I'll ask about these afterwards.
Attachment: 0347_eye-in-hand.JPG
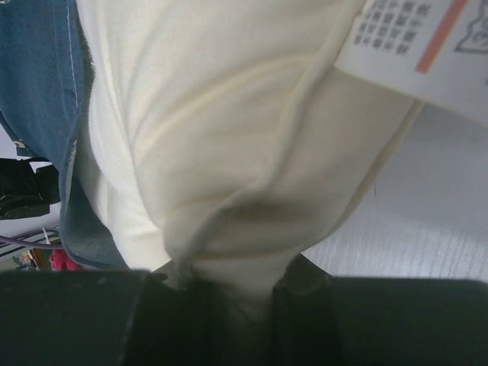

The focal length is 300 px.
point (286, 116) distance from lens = 9.1 cm
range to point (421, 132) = 13.4 cm
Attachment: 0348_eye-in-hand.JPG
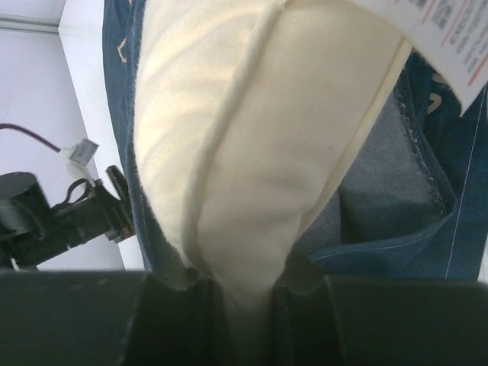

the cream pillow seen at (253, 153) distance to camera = 9.0 cm
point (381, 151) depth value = 19.0 cm
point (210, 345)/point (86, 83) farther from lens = point (86, 83)
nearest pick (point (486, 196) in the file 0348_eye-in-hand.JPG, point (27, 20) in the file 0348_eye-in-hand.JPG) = point (486, 196) in the file 0348_eye-in-hand.JPG
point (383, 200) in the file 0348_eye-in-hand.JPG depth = 20.1 cm
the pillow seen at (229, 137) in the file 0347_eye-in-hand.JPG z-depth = 9.4 cm
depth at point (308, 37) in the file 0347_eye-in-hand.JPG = 9.1 cm
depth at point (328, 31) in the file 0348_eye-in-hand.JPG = 8.8 cm
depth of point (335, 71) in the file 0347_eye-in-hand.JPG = 9.3 cm
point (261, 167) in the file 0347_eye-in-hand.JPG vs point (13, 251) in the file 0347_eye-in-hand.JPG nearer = point (261, 167) in the file 0347_eye-in-hand.JPG
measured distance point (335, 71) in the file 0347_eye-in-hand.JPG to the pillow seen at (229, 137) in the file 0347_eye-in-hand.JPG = 4.0 cm
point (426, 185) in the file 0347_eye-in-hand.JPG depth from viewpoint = 14.0 cm
